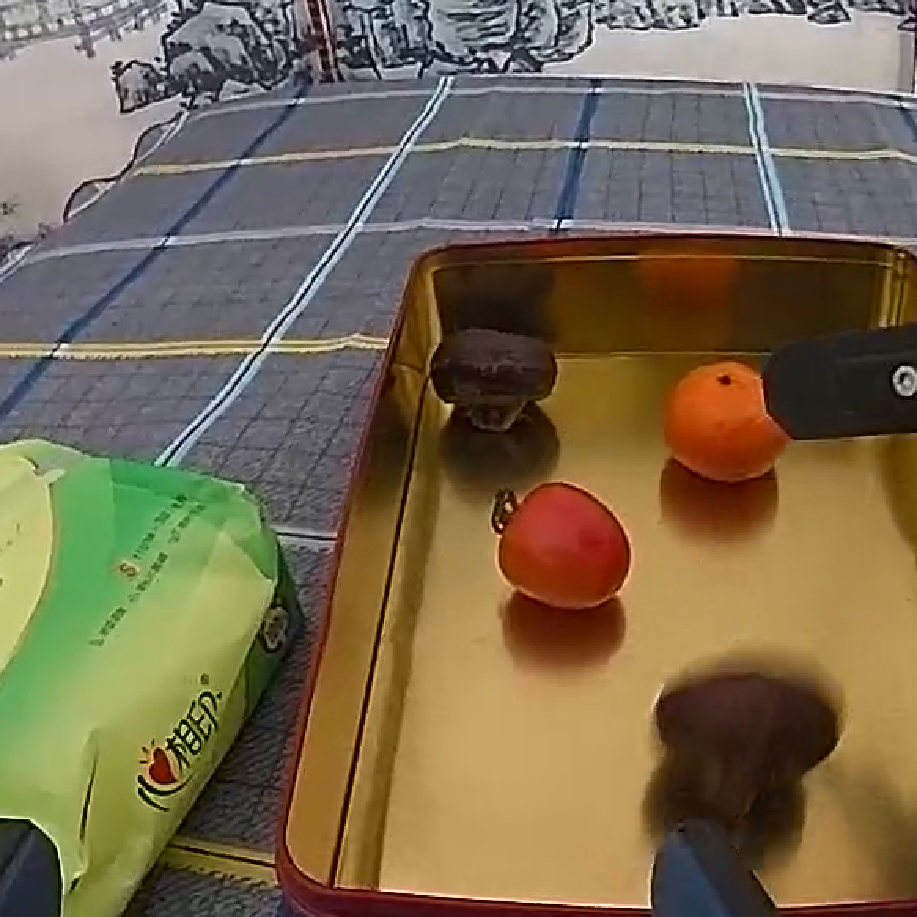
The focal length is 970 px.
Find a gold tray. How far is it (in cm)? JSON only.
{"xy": [480, 749], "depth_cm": 23.4}
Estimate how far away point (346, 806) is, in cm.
21.3
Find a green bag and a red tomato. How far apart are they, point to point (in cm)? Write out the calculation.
Green bag: pixel (60, 656), depth ~ 20.3 cm
Red tomato: pixel (567, 551), depth ~ 24.0 cm
Difference across the image ~ 12.0 cm
Depth difference = 24.0 - 20.3 = 3.7 cm
Distance = sqrt(difference across the image**2 + depth difference**2) = sqrt(12.0**2 + 3.7**2) = 12.6 cm
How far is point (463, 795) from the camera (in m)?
0.226
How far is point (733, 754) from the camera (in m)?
0.219
